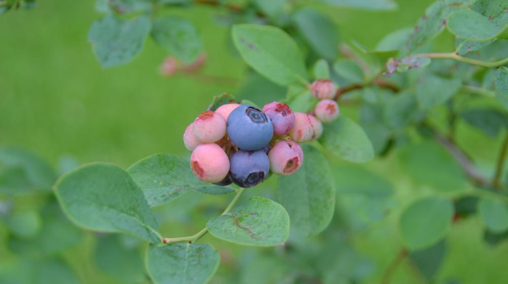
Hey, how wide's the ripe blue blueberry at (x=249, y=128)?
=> About 1.4 cm
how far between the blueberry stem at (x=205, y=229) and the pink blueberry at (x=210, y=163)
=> About 2.1 cm
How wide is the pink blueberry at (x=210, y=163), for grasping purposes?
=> About 1.2 cm
